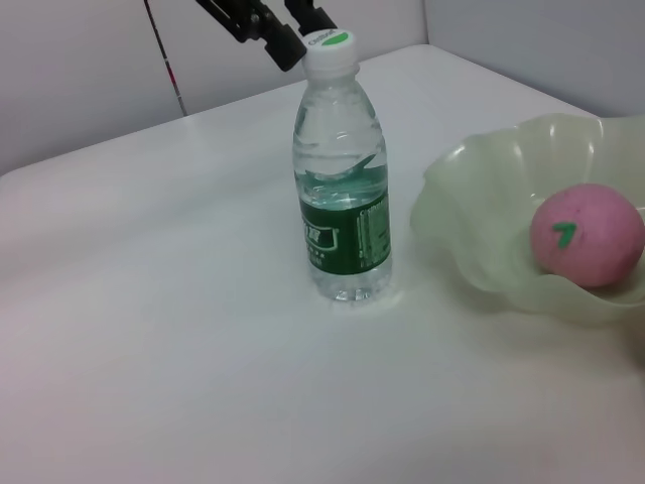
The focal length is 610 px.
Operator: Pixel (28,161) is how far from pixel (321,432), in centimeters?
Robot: 62.7
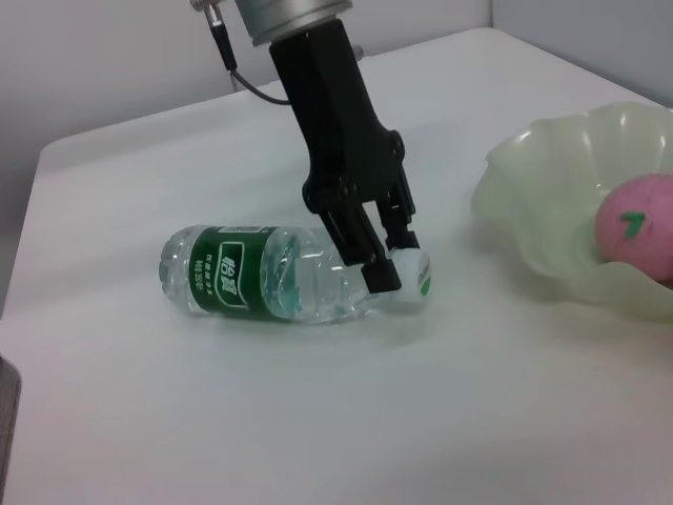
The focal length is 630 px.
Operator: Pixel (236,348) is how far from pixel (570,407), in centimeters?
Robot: 20.5
